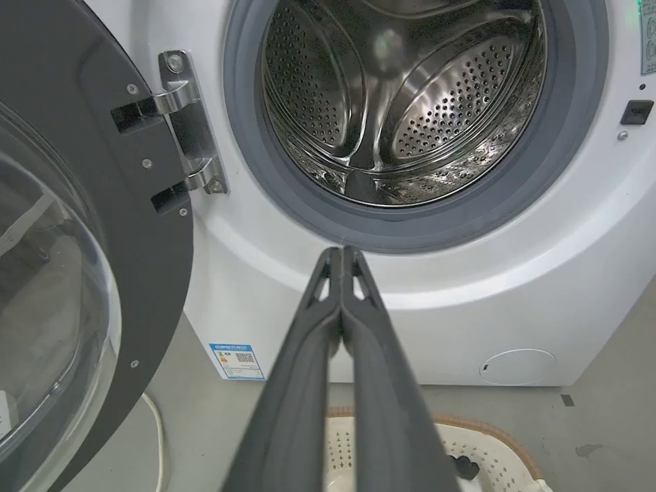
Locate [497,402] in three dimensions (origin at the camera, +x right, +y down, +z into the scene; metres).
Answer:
(0.286, 0.268, 0.553)

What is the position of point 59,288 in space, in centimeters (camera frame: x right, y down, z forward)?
(-20.7, 3.3, 26.5)

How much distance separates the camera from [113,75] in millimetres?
240

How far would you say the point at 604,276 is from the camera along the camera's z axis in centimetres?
36.7

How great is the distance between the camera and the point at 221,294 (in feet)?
1.507

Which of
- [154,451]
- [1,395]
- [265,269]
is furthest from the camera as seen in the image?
[154,451]

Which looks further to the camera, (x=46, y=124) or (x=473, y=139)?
(x=473, y=139)

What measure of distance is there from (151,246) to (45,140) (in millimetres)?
113

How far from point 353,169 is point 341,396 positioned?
38.2 centimetres

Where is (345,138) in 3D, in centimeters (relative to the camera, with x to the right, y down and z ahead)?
(2.1, -13.3, 41.0)

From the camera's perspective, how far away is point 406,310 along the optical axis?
1.439 ft

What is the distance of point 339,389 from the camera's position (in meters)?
0.573

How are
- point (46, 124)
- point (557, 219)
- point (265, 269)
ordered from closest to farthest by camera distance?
point (46, 124) < point (557, 219) < point (265, 269)

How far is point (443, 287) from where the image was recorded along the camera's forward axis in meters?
0.429

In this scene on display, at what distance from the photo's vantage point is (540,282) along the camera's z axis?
383 mm

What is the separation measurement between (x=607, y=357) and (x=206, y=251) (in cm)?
71.9

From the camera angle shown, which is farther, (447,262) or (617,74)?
(447,262)

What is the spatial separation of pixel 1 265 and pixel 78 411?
114 mm

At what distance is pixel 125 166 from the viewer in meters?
0.268

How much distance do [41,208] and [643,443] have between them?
79.9cm

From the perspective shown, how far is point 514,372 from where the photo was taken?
1.687ft

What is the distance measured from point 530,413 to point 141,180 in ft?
2.112
